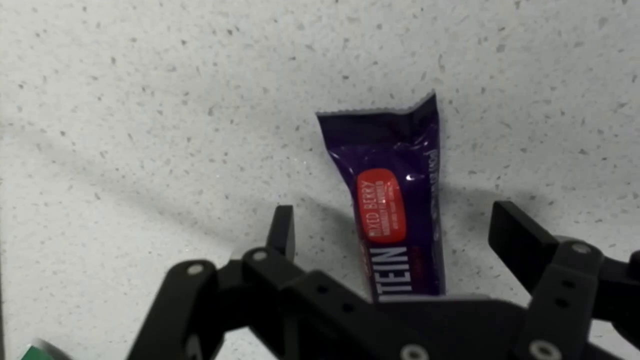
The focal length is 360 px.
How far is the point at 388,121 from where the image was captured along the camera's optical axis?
5.66 inches

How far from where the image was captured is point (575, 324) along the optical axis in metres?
0.07

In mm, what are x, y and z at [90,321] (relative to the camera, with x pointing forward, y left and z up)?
(260, 166, -104)

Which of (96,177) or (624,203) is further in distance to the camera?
(96,177)

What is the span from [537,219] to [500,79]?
0.07 meters

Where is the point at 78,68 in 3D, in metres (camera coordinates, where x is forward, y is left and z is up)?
(0.168, 0.112, 0.049)

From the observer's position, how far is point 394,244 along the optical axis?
168mm

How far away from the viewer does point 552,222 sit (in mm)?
171

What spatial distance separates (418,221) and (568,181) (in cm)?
6.8

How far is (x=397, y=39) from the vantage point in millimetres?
142

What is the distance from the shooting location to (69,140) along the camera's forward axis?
18.8 centimetres

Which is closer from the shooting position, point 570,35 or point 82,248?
point 570,35

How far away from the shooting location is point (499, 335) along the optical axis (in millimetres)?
82

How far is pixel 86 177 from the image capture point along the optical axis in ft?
0.65

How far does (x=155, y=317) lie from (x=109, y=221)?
0.492 feet

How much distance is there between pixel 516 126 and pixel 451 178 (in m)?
0.03

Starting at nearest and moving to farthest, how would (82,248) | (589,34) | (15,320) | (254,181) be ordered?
(589,34)
(254,181)
(82,248)
(15,320)

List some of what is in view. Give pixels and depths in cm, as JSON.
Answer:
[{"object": "purple packet", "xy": [422, 200], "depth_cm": 15.6}]
